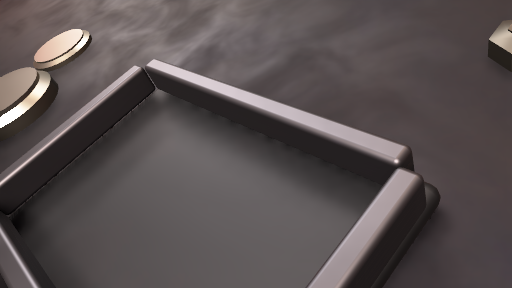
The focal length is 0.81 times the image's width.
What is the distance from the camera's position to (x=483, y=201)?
18.2 cm

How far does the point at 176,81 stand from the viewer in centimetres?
26.8

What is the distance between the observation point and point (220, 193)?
0.722 ft

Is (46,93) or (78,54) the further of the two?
(78,54)

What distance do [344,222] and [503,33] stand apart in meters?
0.14

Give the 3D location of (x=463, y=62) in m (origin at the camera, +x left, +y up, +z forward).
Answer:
(-0.122, 0.048, 0.243)

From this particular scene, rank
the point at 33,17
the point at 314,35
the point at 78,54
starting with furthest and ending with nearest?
the point at 33,17, the point at 78,54, the point at 314,35

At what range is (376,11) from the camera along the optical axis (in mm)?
310

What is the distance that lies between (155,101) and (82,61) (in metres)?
0.17

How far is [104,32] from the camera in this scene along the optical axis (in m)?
0.47

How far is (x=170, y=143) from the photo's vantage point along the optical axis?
0.867 feet

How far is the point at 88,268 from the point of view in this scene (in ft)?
0.71

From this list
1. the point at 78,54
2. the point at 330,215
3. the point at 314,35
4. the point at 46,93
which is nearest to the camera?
the point at 330,215

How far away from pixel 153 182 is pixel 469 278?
16.8 centimetres

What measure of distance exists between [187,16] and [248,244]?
0.29 m

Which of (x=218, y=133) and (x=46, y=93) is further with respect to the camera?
(x=46, y=93)

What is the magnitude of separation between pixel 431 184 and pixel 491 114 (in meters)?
0.06

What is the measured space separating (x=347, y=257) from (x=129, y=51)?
33.5cm

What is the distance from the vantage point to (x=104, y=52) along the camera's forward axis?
0.43 meters

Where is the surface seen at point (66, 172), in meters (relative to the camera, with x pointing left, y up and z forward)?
(0.128, -0.019, 0.281)

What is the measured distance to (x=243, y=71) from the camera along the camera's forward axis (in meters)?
0.32

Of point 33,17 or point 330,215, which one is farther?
point 33,17

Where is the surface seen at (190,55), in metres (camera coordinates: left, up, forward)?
(0.057, 0.077, 0.362)
